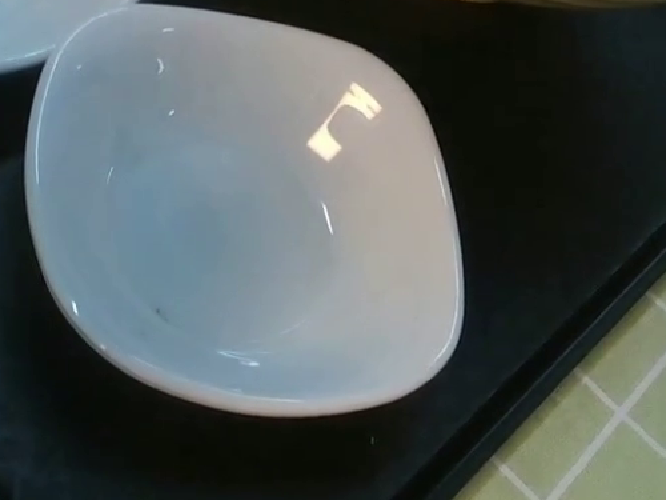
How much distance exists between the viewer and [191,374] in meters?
0.303

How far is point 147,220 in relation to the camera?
13.44 inches

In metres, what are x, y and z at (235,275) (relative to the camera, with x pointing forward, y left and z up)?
(0.344, 0.028, -0.007)

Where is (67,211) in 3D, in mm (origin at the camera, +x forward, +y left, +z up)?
(316, 70, 10)

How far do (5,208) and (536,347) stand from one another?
0.167m

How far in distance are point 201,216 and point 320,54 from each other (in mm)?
63

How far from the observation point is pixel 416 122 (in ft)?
1.203

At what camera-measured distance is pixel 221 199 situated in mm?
355

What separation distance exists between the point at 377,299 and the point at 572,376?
77 millimetres

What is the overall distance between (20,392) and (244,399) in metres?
0.060

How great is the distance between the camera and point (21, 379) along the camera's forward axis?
1.022 feet

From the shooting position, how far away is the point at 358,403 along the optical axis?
31.0cm

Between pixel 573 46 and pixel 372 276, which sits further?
pixel 573 46

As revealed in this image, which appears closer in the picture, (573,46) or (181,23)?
(181,23)

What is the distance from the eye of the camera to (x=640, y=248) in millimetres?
416

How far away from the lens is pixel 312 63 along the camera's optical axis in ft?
1.203

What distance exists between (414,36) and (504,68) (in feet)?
0.115

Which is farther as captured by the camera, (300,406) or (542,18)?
(542,18)

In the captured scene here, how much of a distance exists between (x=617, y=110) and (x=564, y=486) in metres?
0.153

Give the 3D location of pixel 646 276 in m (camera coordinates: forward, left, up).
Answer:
(0.398, -0.102, -0.009)

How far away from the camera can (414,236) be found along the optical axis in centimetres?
35.4
